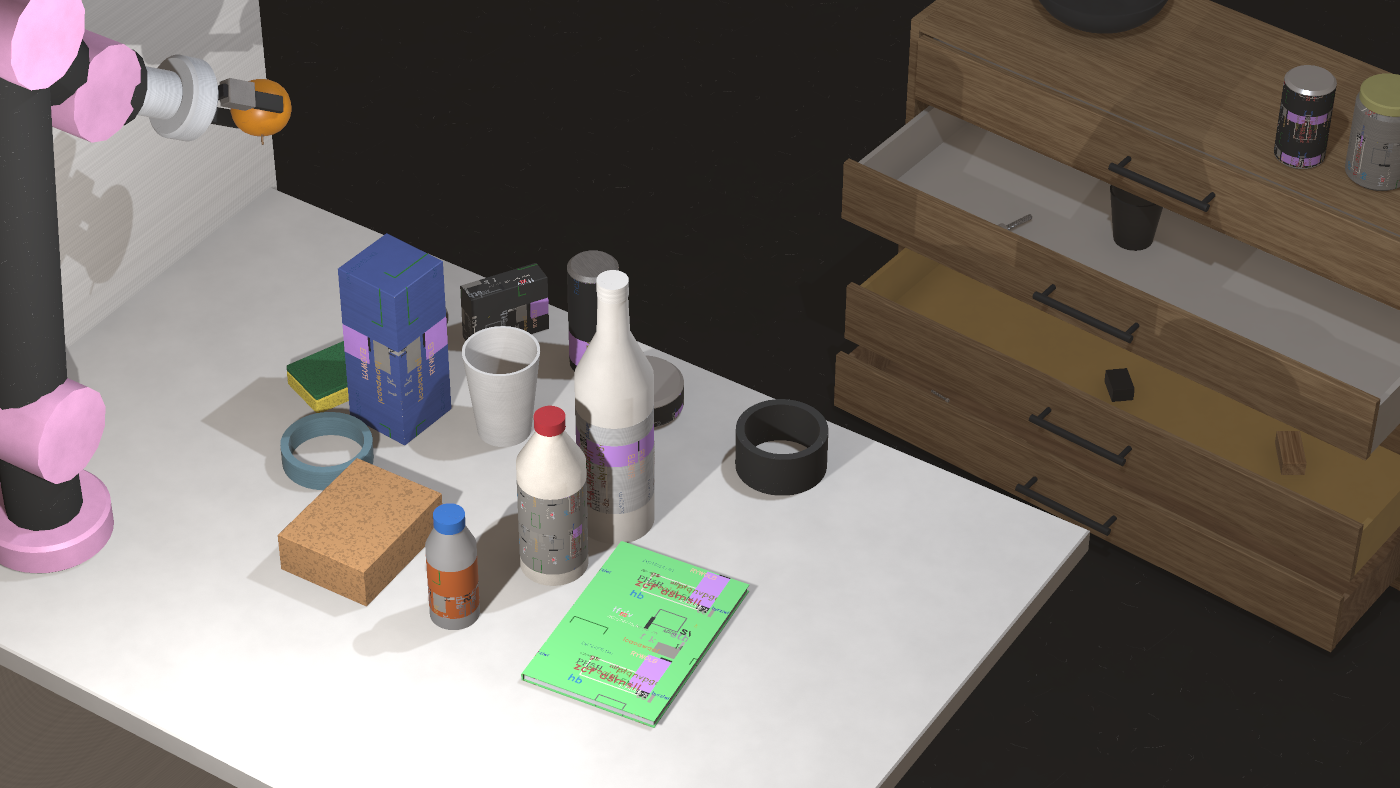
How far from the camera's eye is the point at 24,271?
9.794 ft

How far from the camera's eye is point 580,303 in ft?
10.944

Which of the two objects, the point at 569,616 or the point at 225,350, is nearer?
the point at 569,616

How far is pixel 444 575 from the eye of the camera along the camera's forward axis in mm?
3070

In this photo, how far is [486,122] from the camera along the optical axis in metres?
5.260

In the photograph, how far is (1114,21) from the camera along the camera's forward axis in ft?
14.320

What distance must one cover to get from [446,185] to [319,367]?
1782mm

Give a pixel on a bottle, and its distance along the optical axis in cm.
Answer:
[616,421], 310.6 cm

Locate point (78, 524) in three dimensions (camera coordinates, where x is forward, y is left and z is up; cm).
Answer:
(317.5, 60.5, -12.7)

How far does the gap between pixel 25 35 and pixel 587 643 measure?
77.3cm

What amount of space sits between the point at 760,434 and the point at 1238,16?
144.7cm

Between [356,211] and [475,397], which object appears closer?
[475,397]

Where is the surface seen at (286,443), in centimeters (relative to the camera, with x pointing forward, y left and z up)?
(328.4, 41.6, -5.0)

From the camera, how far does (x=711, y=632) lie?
310.2 cm

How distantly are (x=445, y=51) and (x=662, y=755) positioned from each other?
8.570 ft

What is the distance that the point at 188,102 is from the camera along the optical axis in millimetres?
3183

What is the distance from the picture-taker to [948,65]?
444.1 cm

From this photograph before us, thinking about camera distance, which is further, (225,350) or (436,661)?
(225,350)
